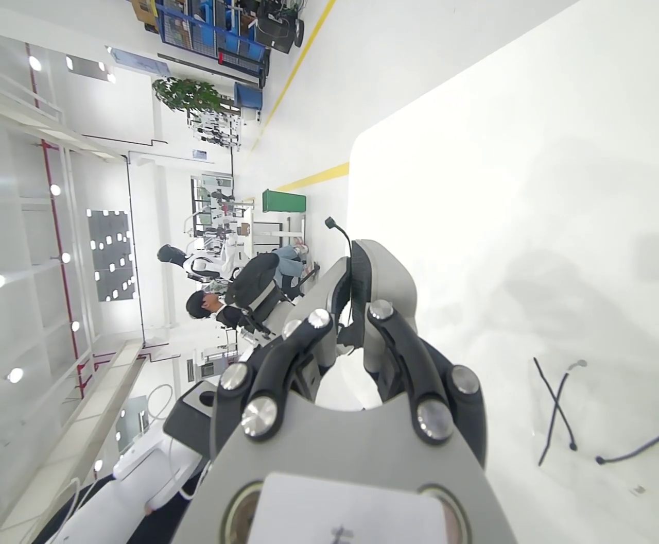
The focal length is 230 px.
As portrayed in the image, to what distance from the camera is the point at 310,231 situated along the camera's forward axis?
8.520ft

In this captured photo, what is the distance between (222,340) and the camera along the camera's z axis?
576.5cm

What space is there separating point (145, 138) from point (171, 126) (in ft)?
2.08

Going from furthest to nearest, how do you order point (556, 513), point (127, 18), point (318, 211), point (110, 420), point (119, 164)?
point (119, 164) → point (110, 420) → point (127, 18) → point (318, 211) → point (556, 513)

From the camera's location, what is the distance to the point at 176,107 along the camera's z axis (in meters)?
4.28

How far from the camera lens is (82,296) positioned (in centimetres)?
496.2

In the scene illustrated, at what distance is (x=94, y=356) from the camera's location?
5.13 meters

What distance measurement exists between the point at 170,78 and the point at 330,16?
3720mm

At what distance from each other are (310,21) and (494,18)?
2393 millimetres

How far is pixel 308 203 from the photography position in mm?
2658

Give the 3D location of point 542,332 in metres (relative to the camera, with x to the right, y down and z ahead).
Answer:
(0.185, 0.074, 0.220)

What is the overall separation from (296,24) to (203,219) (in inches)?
171.62

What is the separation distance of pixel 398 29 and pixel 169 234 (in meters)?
6.43

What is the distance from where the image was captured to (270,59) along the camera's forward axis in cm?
380.5

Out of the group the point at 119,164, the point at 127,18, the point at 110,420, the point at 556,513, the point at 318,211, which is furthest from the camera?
the point at 119,164

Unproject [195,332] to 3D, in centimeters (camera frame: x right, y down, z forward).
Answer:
(-379.7, 190.5, 564.5)

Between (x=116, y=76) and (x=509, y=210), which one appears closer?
(x=509, y=210)

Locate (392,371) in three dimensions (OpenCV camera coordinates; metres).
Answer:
(0.015, 0.040, 0.078)

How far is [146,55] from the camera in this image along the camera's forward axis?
3.61 meters

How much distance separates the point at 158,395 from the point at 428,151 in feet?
23.62

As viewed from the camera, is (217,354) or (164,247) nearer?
(164,247)

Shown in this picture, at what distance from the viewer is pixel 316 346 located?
8.1 cm

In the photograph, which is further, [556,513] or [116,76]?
[116,76]
